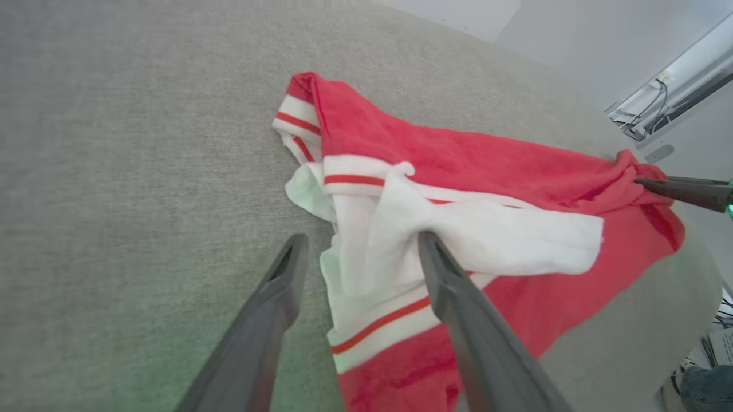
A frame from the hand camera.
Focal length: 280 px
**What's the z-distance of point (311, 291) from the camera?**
The camera is 124 mm from point (311, 291).

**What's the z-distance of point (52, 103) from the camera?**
The camera is 119 mm from point (52, 103).

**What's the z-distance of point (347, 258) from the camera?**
The camera is 110 mm from point (347, 258).

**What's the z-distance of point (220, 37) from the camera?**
The camera is 181 mm from point (220, 37).

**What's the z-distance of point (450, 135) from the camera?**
The camera is 202 mm from point (450, 135).

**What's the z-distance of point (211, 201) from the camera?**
The camera is 124 mm from point (211, 201).

